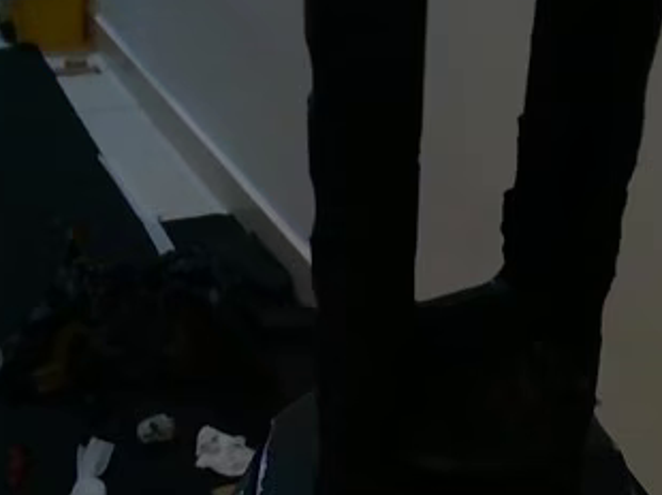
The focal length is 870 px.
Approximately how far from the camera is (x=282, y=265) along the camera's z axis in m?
1.413

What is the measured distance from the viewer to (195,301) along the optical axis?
1.145 meters

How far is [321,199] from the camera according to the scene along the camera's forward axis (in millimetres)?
63

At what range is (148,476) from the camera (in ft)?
3.412
